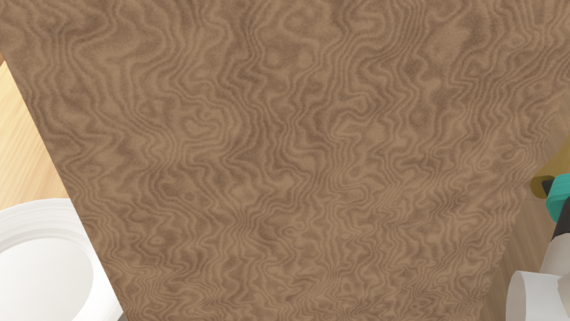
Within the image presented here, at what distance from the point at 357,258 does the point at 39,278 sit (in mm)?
431

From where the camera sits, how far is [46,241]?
693 mm

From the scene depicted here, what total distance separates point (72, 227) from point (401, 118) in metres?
0.522

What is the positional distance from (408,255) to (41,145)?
620mm

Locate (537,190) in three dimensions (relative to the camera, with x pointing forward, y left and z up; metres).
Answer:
(0.576, -0.256, -0.031)

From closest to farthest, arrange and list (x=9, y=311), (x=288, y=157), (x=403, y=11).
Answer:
1. (x=403, y=11)
2. (x=288, y=157)
3. (x=9, y=311)

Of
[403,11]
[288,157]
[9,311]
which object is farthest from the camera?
[9,311]

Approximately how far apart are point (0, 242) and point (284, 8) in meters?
0.585

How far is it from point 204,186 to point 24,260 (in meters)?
0.457

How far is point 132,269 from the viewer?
35.7 cm

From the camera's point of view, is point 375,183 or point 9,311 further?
point 9,311

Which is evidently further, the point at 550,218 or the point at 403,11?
the point at 550,218

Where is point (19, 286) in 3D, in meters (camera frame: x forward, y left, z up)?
(0.648, 0.303, -0.144)

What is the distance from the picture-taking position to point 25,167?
79.3cm

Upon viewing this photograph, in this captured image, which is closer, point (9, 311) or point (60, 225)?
point (9, 311)

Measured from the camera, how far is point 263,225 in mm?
348

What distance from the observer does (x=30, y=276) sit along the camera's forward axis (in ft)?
2.156

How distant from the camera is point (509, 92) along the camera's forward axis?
0.992 feet

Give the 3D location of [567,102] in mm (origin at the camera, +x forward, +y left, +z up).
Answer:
(839, -417, 85)

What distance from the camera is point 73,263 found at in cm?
66.8

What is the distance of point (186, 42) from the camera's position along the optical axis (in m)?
0.251

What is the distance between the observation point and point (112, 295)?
2.048ft

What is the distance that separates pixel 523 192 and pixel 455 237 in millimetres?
54
